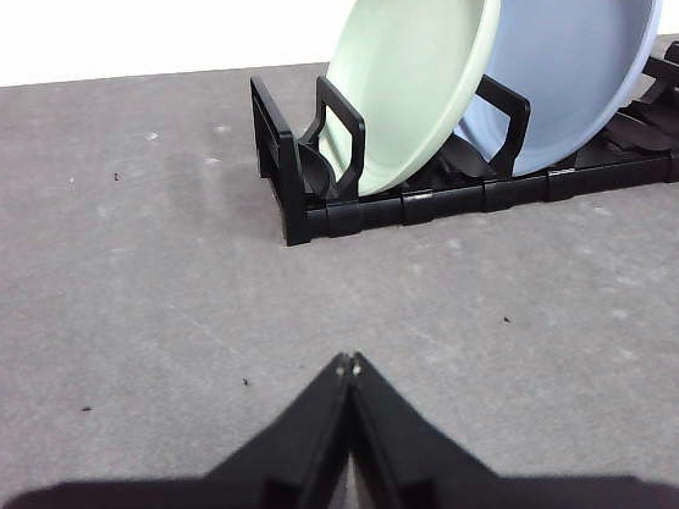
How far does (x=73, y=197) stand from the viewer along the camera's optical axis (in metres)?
0.422

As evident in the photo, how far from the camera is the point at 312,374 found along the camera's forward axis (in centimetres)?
27.6

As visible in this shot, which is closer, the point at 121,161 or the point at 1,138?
the point at 121,161

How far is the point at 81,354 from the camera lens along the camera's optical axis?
0.941 feet

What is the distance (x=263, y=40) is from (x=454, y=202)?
0.411m

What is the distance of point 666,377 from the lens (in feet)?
0.889

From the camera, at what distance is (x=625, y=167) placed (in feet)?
1.402

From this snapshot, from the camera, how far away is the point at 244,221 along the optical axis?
0.395 m

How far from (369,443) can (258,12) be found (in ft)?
2.201

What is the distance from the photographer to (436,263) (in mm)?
353

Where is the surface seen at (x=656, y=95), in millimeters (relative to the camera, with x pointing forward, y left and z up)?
(507, -290, 145)

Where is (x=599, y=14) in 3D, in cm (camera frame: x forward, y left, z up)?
(38.9, -18.2, 16.9)

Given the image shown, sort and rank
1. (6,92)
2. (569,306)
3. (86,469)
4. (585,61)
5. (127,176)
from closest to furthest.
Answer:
(86,469), (569,306), (585,61), (127,176), (6,92)

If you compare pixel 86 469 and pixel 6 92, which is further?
pixel 6 92

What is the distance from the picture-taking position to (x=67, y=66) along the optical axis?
647 mm

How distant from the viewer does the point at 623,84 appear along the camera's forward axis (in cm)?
34.5

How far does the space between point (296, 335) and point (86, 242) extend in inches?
6.71

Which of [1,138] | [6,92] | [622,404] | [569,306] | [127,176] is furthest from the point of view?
[6,92]

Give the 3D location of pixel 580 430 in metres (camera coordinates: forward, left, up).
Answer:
(0.246, -0.108, -0.079)

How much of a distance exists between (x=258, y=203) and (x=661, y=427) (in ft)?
0.954

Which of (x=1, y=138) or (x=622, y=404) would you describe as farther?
(x=1, y=138)

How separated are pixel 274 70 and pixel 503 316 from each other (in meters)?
0.494

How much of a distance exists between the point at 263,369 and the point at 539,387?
135 millimetres
